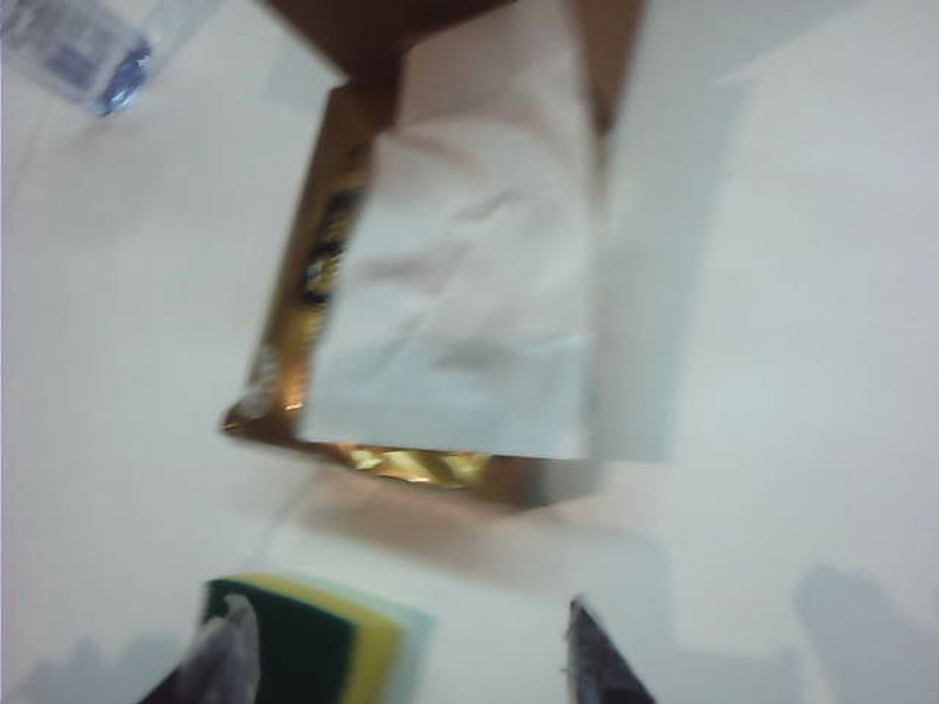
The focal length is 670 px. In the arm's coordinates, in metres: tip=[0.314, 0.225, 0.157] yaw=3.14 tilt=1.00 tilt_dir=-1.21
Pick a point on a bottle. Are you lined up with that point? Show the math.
Bottle: pixel (69, 44)
Where the gripper would land, going straight down: (660, 609)
Error right in the picture ≈ -0.315 m
Error up in the picture ≈ 0.309 m
Picture right, in the arm's axes = (cos(yaw), sin(yaw)) = (cos(3.14), sin(3.14)) = (-1.000, 0.002)
Picture up, in the arm's axes = (-sin(yaw), cos(yaw)) = (-0.002, -1.000)
Move = error right × picture right + error up × picture up = -0.315 × (-1.000, 0.002) + 0.309 × (-0.002, -1.000) = (0.314, -0.310) m
Target = tip + move = (0.314, 0.225) + (0.314, -0.310) = (0.628, -0.085) m
Length of the move = √(0.314² + (-0.310)²) = 0.441 m
Lined up (within 0.02 m)? 0.441 ≥ 0.02, so no
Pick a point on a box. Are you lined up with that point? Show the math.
Box: pixel (363, 35)
Where the gripper would land, going straight down: (660, 609)
Error right in the picture ≈ -0.066 m
Error up in the picture ≈ 0.180 m
Picture right, in the arm's axes = (cos(yaw), sin(yaw)) = (cos(3.14), sin(3.14)) = (-1.000, 0.002)
Picture up, in the arm's axes = (-sin(yaw), cos(yaw)) = (-0.002, -1.000)
Move = error right × picture right + error up × picture up = -0.066 × (-1.000, 0.002) + 0.180 × (-0.002, -1.000) = (0.066, -0.180) m
Target = tip + move = (0.314, 0.225) + (0.066, -0.180) = (0.380, 0.045) m
Length of the move = √(0.066² + (-0.180)²) = 0.192 m
Lined up (within 0.02 m)? 0.192 ≥ 0.02, so no
